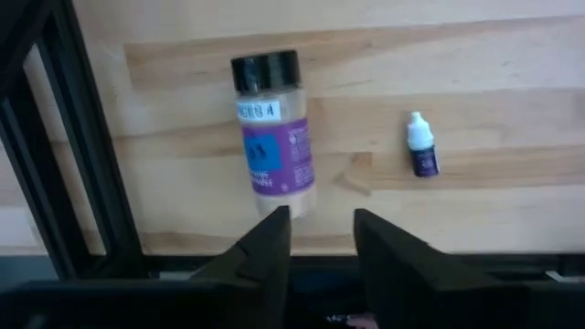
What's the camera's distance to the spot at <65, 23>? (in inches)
roughly 8.1in
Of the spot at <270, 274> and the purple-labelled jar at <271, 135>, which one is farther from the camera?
the purple-labelled jar at <271, 135>
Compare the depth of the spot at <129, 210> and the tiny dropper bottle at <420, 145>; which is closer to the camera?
the tiny dropper bottle at <420, 145>
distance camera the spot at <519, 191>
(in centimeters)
roughly 23.6cm
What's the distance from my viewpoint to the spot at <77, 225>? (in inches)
roughly 10.4in
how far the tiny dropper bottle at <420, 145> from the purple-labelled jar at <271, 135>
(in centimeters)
roughly 10.9cm
